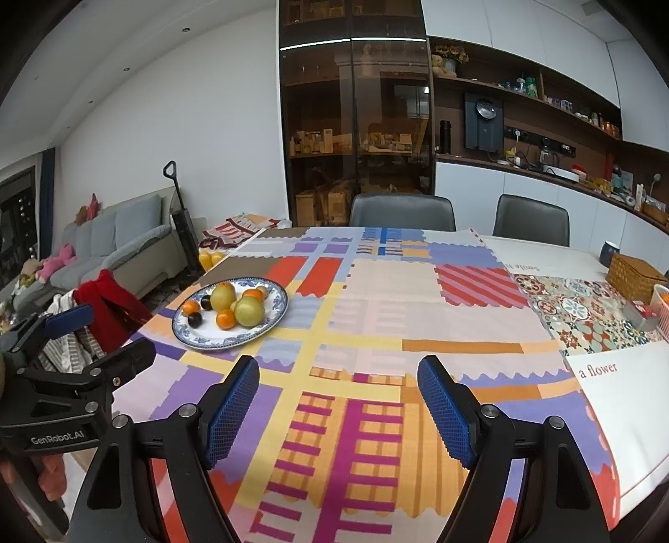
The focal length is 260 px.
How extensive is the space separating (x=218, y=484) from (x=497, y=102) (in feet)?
6.584

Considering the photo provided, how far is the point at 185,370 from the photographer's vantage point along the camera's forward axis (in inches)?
12.31

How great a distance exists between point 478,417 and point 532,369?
31.7 centimetres

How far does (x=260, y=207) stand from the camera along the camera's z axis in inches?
72.11

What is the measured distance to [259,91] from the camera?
1381 mm

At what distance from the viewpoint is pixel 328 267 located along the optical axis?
0.585m

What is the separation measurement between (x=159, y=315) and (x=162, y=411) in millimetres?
244

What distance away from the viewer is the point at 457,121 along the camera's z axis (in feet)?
4.217

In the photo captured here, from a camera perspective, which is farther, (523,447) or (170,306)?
(170,306)

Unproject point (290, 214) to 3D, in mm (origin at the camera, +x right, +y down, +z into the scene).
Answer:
(-292, -448, 1515)

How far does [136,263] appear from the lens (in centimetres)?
150.7

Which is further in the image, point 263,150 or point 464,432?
point 263,150

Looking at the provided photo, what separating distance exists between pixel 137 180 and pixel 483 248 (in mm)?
2905

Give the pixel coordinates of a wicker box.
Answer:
[633,275]

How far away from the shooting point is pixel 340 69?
40.83 inches

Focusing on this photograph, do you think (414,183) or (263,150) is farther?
(263,150)

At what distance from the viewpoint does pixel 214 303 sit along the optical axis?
0.409 metres

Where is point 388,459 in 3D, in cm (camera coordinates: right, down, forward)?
(4.9, 16.7, 20.8)
